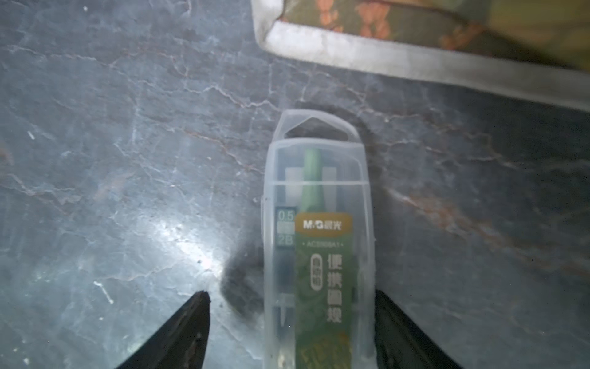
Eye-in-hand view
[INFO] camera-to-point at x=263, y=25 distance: 0.095 metres
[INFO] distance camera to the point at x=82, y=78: 0.110 metres
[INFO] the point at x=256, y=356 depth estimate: 0.105 metres
